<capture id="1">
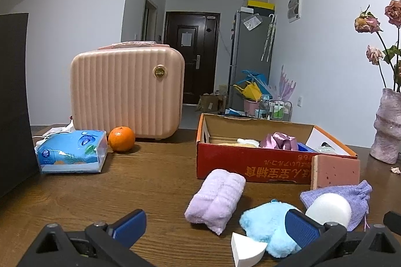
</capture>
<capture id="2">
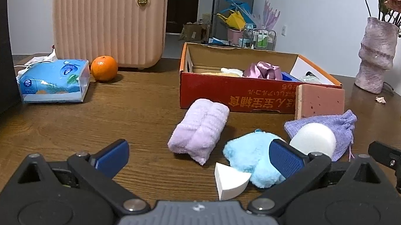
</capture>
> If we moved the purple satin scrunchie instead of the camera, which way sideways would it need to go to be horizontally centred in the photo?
Left
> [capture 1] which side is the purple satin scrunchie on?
Right
